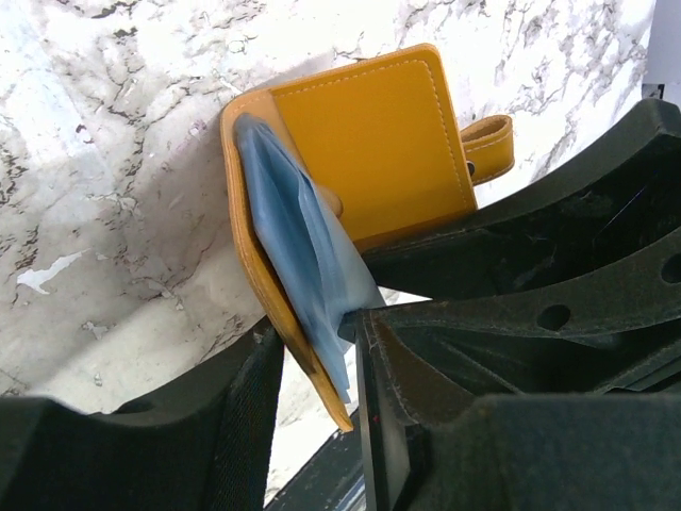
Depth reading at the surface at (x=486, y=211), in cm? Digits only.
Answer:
17.3
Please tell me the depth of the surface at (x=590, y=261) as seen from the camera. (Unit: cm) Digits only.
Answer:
16.8
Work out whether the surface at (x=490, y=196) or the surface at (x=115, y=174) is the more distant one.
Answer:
surface at (x=490, y=196)
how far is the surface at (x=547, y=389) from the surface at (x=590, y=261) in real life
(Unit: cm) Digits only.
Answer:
4.9
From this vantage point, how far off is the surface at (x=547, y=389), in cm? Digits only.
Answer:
15.7
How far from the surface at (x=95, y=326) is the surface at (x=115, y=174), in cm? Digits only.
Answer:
5.1
